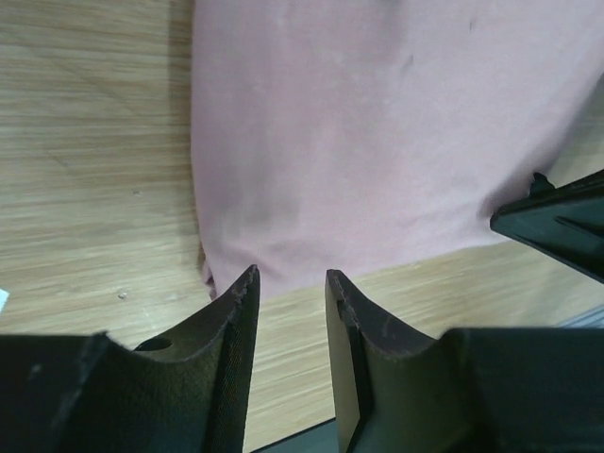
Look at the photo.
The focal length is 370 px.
From the viewpoint of this photo, the spot at pixel <475, 291> is 34.3 cm away.
Between the spot at pixel <52, 133> and the spot at pixel <130, 208>, the distance is 3.9 cm.
The straight-line distance between the spot at pixel <210, 127> and the spot at pixel <266, 353> is 16.3 cm.
Along the camera's viewing axis, the spot at pixel <342, 338> is 9.6 cm out.
